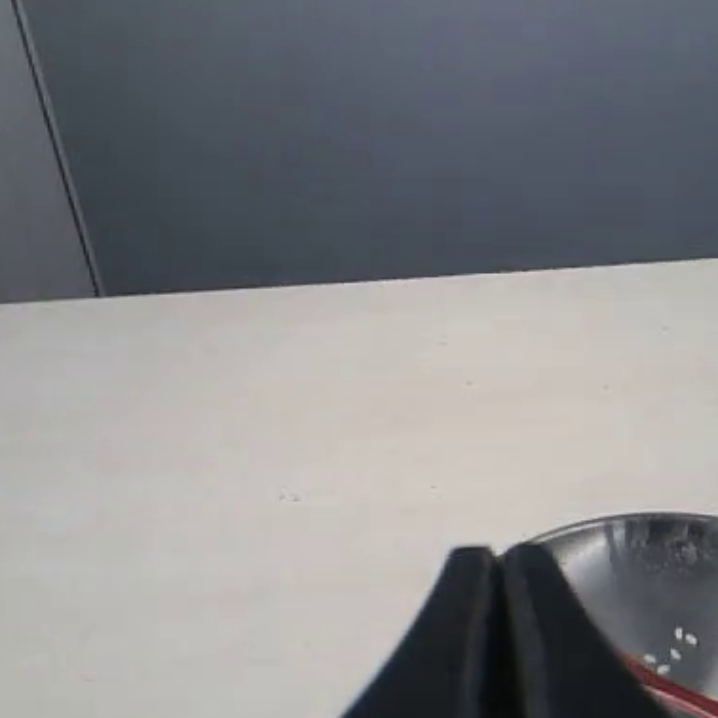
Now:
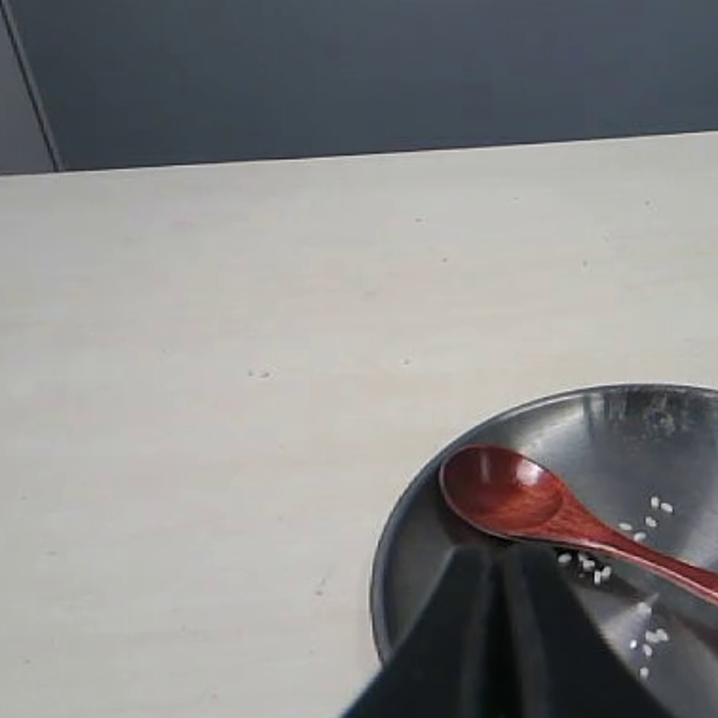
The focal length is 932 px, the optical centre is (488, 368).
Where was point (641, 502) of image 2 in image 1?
[665, 633]
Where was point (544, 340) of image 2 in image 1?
[565, 466]
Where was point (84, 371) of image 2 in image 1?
[120, 494]
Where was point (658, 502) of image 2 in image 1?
[682, 633]
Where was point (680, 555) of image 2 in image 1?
[704, 689]
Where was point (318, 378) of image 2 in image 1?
[345, 503]
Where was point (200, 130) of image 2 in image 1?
[232, 252]
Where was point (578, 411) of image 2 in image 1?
[601, 539]
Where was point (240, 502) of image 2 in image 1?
[269, 629]
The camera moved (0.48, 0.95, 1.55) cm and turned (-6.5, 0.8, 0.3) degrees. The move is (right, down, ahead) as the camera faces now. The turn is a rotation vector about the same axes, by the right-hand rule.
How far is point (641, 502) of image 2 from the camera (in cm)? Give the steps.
Same point in image 1: (665, 633)
Lens distortion: small
With the camera's turn undone = (665, 633) rotated by (6.5, -0.8, -0.3) degrees = (648, 520)
Parallax in y = 520 − 502 = 18 px
Pixels from centre = 520 − 368 = 152 px
Depth = (focal length × move down − pixels from centre × move ahead) / parallax = (932 × 0.95 − 152 × 1.55) / 18 = (885.4 − 235.6) / 18 = 649.8 / 18 = 36.1 cm
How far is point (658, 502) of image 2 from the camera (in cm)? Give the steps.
Same point in image 1: (682, 633)
Lens distortion: small
With the camera's turn undone = (682, 633) rotated by (6.5, -0.8, -0.3) degrees = (665, 520)
Parallax in y = 520 − 502 = 18 px
Pixels from centre = 520 − 368 = 152 px
Depth = (focal length × move down − pixels from centre × move ahead) / parallax = (932 × 0.95 − 152 × 1.55) / 18 = (885.4 − 235.6) / 18 = 649.8 / 18 = 36.1 cm
